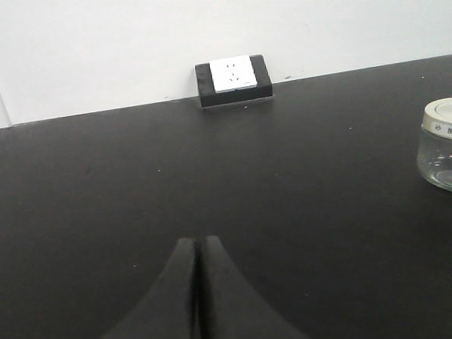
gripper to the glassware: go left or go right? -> Right
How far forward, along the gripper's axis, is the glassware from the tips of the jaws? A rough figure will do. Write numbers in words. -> Twenty-six centimetres
